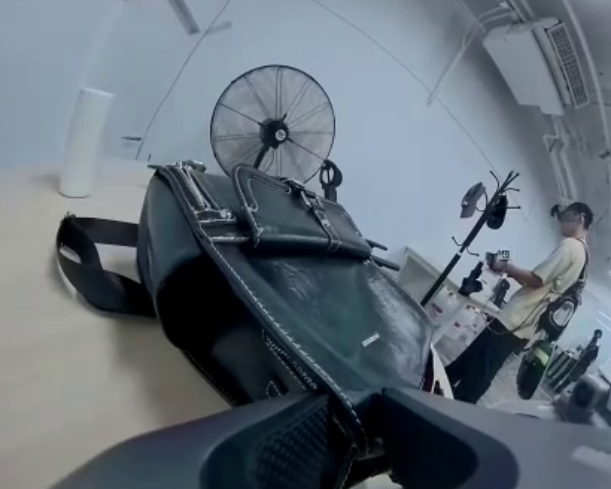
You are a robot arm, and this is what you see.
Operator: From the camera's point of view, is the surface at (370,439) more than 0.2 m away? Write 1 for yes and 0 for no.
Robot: 0
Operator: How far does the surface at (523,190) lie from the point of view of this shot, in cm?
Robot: 213.1 cm
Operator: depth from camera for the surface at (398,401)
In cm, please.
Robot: 7.0 cm
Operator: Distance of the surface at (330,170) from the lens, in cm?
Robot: 149.0 cm
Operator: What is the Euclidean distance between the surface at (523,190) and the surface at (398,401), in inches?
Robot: 140.2 in
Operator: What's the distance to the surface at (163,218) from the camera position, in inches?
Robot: 6.5 in
